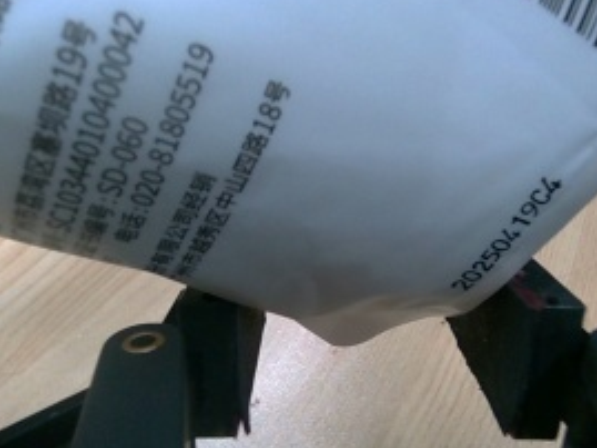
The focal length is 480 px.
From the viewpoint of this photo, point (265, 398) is 15.1 centimetres away.
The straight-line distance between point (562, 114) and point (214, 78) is 4.3 centimetres.
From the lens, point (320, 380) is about 15.6 centimetres away.
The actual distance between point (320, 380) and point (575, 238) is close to 13.5 centimetres.
